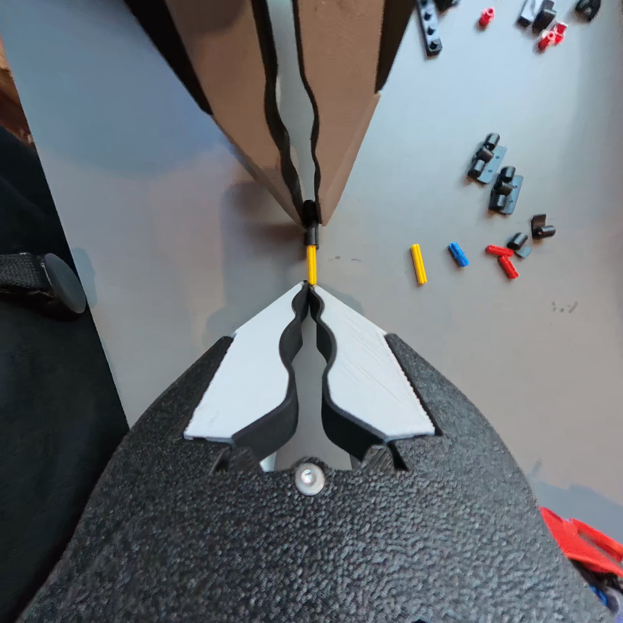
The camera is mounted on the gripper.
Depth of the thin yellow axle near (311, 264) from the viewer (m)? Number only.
0.143
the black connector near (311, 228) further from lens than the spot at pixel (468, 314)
no
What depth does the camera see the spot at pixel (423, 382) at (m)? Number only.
0.078
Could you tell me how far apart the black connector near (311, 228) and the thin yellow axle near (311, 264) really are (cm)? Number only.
1.9
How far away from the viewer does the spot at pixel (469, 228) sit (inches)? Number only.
6.3
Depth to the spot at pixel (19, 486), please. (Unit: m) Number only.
0.108
